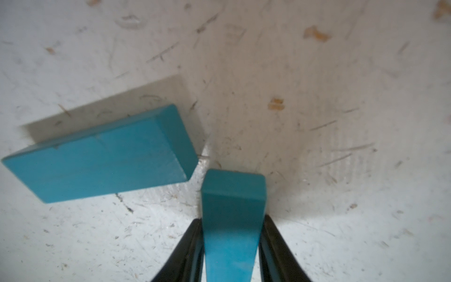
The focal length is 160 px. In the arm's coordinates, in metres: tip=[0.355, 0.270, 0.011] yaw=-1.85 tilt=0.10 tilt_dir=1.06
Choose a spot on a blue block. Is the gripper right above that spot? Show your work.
Blue block: pixel (134, 153)
Spot straight below the gripper: (226, 229)
Gap right in the picture ≈ -0.038 m
Gap up in the picture ≈ 0.055 m
Picture right, in the arm's axes = (cos(yaw), sin(yaw)) = (cos(-1.85), sin(-1.85)) = (-0.276, -0.961)
Picture up, in the arm's axes = (-sin(yaw), cos(yaw)) = (0.961, -0.276)
Move = gap right · picture right + gap up · picture up = -0.038 · (-0.276, -0.961) + 0.055 · (0.961, -0.276) = (0.063, 0.021) m
New position = tip + move = (0.355, 0.270) + (0.063, 0.021) = (0.418, 0.291) m
Length of the move = √(0.063² + 0.021²) = 0.066 m
Lined up (within 0.02 m)? 0.066 ≥ 0.02, so no
